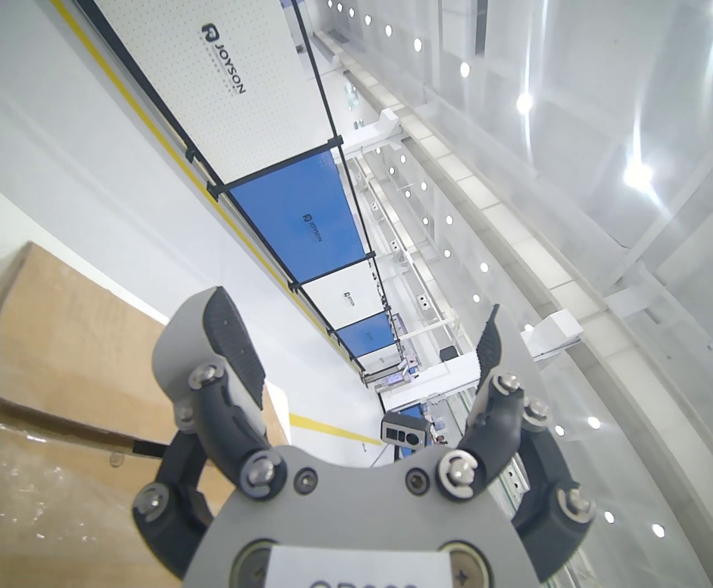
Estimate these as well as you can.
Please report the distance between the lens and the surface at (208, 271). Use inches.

Its depth is about 68.0 inches.

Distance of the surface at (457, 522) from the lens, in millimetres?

Around 53 millimetres.

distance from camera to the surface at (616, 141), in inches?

125.2 inches.

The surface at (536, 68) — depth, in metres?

3.777 metres.

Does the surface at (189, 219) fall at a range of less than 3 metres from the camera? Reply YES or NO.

YES

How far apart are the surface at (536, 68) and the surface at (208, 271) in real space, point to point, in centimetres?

Estimated: 535.9 centimetres.

